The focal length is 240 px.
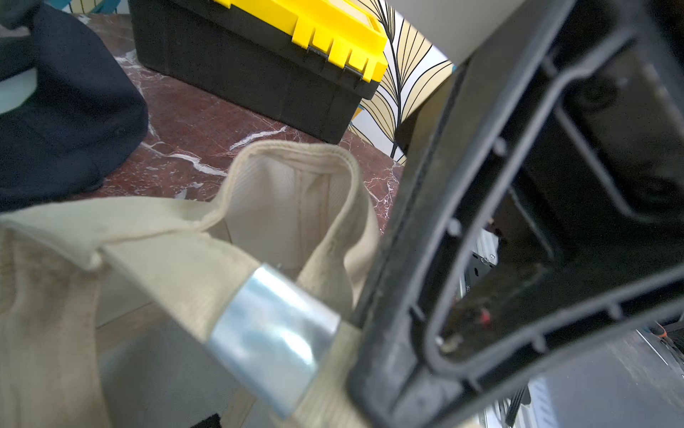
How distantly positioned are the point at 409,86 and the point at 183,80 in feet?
1.353

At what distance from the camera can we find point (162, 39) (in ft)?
1.091

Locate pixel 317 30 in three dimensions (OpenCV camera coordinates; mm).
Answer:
(-32, -228, 320)

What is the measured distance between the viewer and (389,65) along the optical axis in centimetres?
49.1

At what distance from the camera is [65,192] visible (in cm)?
17.5

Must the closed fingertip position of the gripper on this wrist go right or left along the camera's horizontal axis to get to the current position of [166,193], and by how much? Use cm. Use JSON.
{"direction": "left", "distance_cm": 18.5}

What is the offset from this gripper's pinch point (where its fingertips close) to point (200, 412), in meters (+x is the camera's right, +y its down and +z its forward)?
(-0.098, 0.079, 0.070)

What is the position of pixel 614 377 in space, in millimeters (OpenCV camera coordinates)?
(433, 244, 379)

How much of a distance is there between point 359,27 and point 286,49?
105 mm

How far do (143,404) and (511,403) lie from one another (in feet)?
1.130

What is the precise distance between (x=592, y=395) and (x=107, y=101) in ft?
2.189

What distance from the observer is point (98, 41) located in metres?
0.214

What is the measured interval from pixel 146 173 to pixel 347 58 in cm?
28.6

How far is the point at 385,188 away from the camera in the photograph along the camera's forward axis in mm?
445

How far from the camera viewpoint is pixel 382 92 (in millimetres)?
524

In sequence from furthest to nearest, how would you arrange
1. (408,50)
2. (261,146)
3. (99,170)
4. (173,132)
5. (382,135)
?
1. (382,135)
2. (408,50)
3. (173,132)
4. (99,170)
5. (261,146)

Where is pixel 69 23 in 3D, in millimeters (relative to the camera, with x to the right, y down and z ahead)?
(-222, -145, 195)

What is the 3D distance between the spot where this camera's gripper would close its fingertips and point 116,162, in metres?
0.242

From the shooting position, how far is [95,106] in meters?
0.209

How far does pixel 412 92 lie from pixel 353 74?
20.9 centimetres

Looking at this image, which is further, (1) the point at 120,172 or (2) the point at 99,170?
(1) the point at 120,172

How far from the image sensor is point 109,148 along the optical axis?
20.5cm

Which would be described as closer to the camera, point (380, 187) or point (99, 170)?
point (99, 170)

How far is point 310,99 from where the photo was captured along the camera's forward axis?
1.283 feet

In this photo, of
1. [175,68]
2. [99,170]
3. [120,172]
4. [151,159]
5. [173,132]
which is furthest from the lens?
[175,68]

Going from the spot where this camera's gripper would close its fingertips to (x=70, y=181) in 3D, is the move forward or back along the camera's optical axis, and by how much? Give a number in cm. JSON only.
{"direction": "forward", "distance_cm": 8.1}
